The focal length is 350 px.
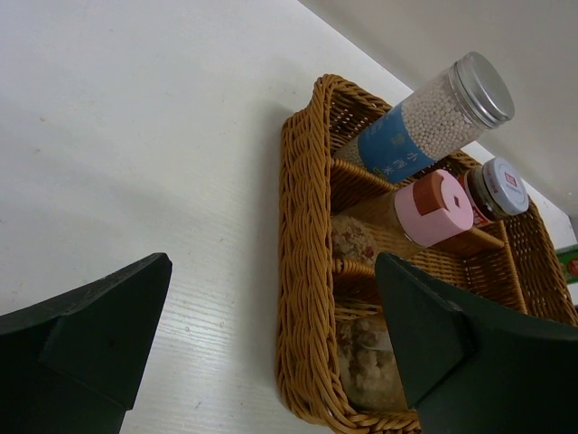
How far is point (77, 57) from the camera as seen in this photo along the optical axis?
256 millimetres

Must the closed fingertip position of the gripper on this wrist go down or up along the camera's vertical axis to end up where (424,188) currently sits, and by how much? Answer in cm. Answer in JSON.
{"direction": "up", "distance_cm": 3.9}

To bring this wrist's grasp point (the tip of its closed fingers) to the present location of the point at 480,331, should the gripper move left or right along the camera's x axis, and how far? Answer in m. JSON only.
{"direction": "right", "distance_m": 0.044}

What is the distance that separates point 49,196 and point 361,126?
0.29 meters

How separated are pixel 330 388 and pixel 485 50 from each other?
54.4 cm

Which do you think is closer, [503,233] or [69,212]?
[69,212]

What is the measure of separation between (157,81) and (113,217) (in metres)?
0.13

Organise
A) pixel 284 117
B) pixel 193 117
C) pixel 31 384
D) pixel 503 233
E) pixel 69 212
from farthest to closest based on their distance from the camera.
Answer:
pixel 503 233, pixel 284 117, pixel 193 117, pixel 69 212, pixel 31 384

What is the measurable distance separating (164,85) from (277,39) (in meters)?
0.18

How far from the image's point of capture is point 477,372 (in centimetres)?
7.1

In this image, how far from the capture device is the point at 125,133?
0.834 ft

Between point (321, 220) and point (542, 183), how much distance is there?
72.3 cm

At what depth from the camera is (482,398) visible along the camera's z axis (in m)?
0.07

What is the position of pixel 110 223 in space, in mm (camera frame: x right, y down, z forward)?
(-110, 1, 225)

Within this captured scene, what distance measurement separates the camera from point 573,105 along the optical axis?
1.871ft

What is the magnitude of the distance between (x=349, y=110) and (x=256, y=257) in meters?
0.18

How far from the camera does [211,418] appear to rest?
0.21m

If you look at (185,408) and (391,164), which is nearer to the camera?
(185,408)

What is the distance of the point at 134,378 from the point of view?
0.385 feet

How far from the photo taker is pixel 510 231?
499 mm

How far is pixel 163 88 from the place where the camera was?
28.8 cm

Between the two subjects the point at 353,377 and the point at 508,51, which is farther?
the point at 508,51

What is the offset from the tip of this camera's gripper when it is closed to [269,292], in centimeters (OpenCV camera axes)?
(-0.5, 3.7, 12.1)

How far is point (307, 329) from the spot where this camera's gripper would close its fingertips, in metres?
0.09

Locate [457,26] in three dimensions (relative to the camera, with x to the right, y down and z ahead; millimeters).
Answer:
(247, -275, 491)

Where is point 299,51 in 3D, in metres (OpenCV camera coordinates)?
(0.021, -0.204, 0.420)

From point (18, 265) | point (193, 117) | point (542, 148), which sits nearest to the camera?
point (18, 265)
